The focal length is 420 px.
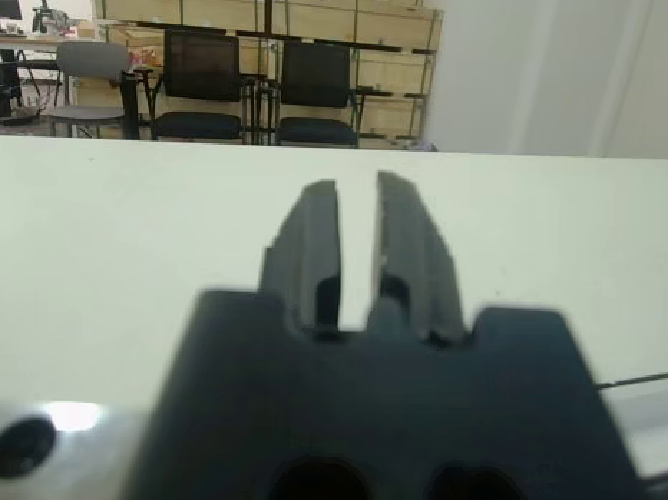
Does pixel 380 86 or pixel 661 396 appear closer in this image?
pixel 661 396

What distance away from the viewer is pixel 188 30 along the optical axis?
2.12 m

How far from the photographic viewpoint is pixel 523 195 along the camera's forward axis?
52.0 centimetres

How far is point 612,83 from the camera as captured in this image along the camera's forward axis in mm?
2596

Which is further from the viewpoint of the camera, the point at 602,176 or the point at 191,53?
the point at 191,53

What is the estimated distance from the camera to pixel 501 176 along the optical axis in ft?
1.92

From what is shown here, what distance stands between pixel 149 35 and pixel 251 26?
538 millimetres

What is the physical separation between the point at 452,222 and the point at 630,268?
0.16 metres

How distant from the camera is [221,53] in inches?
85.72

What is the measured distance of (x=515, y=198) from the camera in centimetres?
50.4

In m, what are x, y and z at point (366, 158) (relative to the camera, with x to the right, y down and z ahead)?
(0.048, -0.137, 0.622)

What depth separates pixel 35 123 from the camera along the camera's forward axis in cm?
293.8

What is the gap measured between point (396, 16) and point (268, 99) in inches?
35.05

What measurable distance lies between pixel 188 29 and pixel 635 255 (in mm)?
2481

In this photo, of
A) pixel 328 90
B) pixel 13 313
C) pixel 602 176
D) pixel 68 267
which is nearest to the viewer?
pixel 13 313

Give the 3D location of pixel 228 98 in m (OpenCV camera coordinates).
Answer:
(-0.561, -0.811, 2.231)

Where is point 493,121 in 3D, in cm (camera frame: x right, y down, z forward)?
(105.1, -84.9, 269.0)

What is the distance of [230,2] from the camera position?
2.28 metres

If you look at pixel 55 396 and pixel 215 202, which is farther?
pixel 215 202

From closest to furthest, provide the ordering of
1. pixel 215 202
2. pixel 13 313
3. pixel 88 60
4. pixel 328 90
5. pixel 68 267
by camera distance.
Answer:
pixel 13 313
pixel 68 267
pixel 215 202
pixel 88 60
pixel 328 90

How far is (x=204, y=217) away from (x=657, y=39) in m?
3.09

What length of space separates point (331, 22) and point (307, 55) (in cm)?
28.2

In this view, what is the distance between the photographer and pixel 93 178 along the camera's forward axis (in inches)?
18.23
